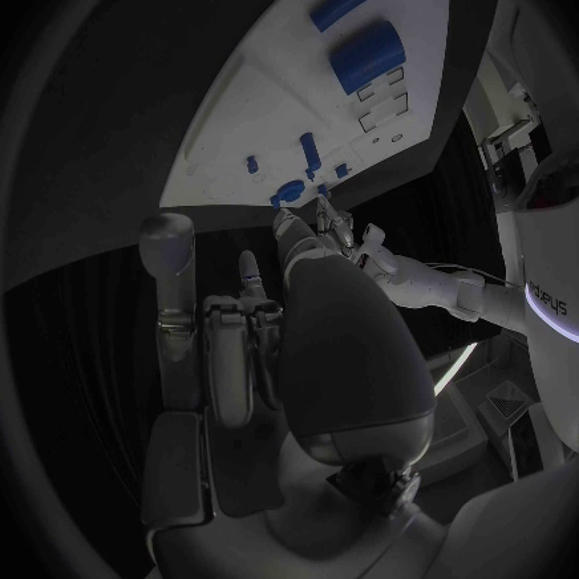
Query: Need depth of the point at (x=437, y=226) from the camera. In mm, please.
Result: Approx. 1000 mm
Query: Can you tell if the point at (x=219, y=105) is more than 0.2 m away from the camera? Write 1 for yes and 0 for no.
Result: 0
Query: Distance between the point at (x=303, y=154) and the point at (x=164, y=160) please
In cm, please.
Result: Approx. 19.2 cm
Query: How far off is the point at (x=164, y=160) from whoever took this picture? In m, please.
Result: Approx. 0.162 m
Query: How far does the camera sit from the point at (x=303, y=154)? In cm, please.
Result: Approx. 23.7 cm
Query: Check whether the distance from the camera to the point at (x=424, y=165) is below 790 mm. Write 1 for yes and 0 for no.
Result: 1
